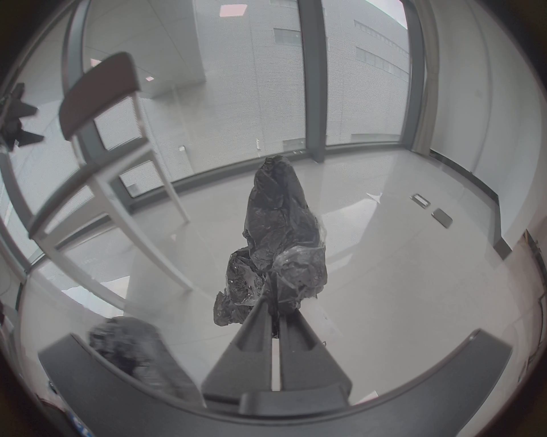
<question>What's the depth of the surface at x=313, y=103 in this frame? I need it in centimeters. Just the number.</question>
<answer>81.9</answer>
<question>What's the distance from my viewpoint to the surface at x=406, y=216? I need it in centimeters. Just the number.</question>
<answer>58.3</answer>
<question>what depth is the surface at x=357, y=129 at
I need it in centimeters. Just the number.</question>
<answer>112.9</answer>
